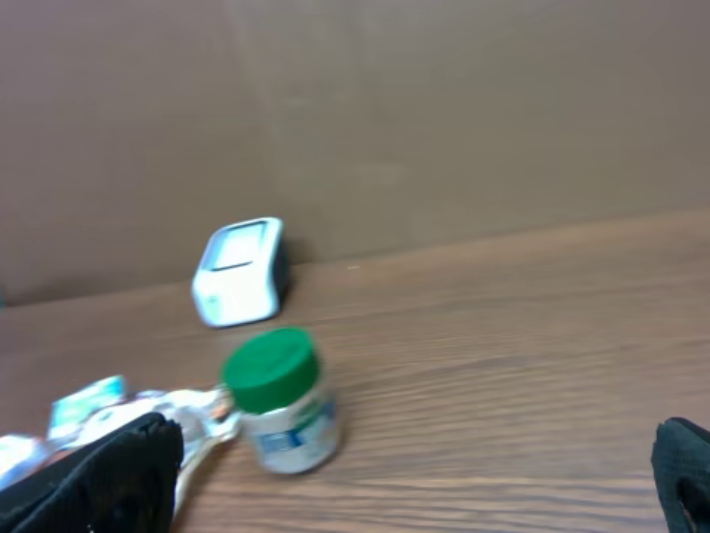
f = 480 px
breadth of the white scanner at (x=238, y=273)	3.8 inches.
sensor-to-green-lidded jar at (x=280, y=400) distance	12.2 inches.
direct distance the white scanner at (x=238, y=273)–the green-lidded jar at (x=280, y=400)	11.0 inches.
